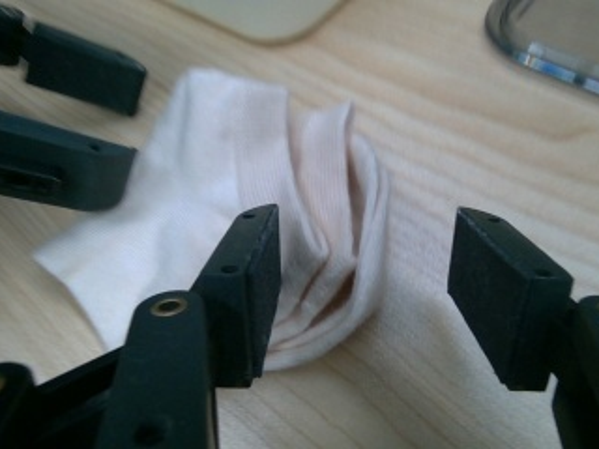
Can you tell how far the spot at pixel (575, 399) is from the camera?
A. 59 mm
B. 30 mm
C. 230 mm
D. 117 mm
=> A. 59 mm
Give the 3D distance separating the spot at pixel (427, 418) and the spot at pixel (276, 318).
A. 104 mm
B. 22 mm
C. 48 mm
=> C. 48 mm
distance from camera to the spot at pixel (77, 174)?
A. 272 mm
B. 125 mm
C. 26 mm
D. 57 mm
=> B. 125 mm
What's the camera's distance to the spot at pixel (427, 418)?
A. 103 mm
B. 162 mm
C. 254 mm
D. 400 mm
=> A. 103 mm
